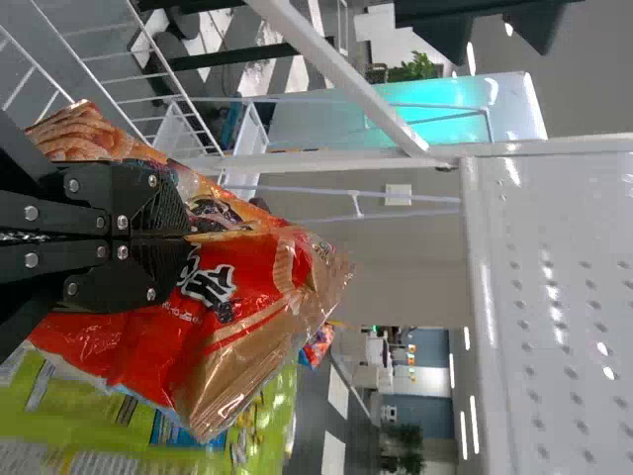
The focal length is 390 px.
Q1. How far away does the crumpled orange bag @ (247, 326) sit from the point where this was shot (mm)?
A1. 161

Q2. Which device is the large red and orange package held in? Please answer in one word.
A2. Gripper

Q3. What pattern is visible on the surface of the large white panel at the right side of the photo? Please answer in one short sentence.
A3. The white panel has rows of small, regularly spaced perforations or marks.

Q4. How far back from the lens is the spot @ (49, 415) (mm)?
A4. 241

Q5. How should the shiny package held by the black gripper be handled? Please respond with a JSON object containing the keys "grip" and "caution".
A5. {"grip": "Hold it gently but securely with even pressure.", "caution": "Avoid squeezing hard, as the thin packaging could tear and its contents could be crushed."}

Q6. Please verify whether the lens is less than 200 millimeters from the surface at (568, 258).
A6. No

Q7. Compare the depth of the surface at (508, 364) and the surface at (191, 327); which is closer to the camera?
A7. surface at (191, 327)

